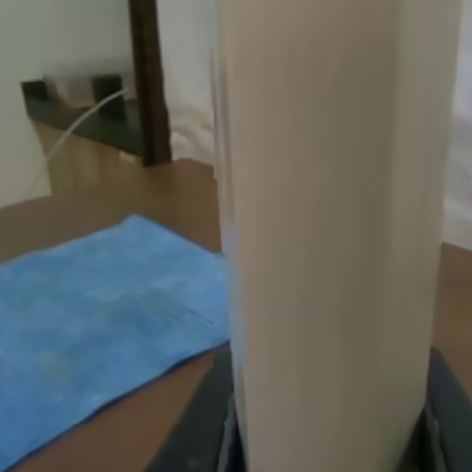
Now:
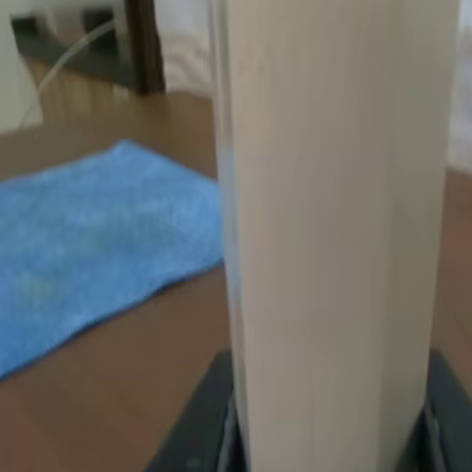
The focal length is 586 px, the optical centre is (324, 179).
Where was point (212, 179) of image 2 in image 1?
[218, 254]
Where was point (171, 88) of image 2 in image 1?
[178, 156]
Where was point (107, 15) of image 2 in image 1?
[117, 82]
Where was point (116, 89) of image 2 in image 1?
[123, 155]
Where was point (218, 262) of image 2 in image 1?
[224, 340]
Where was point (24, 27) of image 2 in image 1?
[34, 92]
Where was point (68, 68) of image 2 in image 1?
[77, 134]
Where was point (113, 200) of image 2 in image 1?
[126, 276]
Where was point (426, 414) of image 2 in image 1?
on the gripper
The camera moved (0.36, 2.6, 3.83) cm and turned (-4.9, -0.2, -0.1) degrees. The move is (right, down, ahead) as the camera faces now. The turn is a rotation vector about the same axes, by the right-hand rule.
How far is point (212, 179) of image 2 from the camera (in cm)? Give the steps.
In image 1: (218, 254)
Lens distortion: small
Corrected for the turn = (218, 254) rotated by (4.9, 0.2, 0.1) degrees = (221, 203)
Disparity in y = 203 - 179 = 24 px
Pixels from centre = 203 - 179 = 24 px
Depth = (focal length * move down - pixels from centre * move ahead) / disparity = (586 * 2.6 - 24 * 3.83) / 24 = (1523.6 - 91.92) / 24 = 1431.68 / 24 = 59.7 cm
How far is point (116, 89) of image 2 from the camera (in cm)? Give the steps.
In image 1: (123, 155)
Lens distortion: small
Corrected for the turn = (123, 155) rotated by (4.9, 0.2, 0.1) degrees = (124, 104)
Disparity in y = 104 - 89 = 15 px
Pixels from centre = 104 - 179 = -75 px
Depth = (focal length * move down - pixels from centre * move ahead) / disparity = (586 * 2.6 - (-75) * 3.83) / 15 = (1523.6 - (-287.25)) / 15 = 1810.85 / 15 = 120.7 cm
